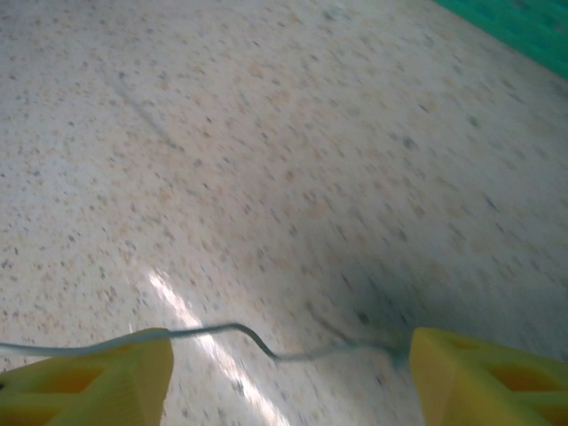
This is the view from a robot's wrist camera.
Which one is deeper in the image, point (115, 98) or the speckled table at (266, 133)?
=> point (115, 98)
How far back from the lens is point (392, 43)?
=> 15.1cm
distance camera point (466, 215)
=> 13.4cm
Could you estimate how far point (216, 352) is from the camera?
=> 15.4cm
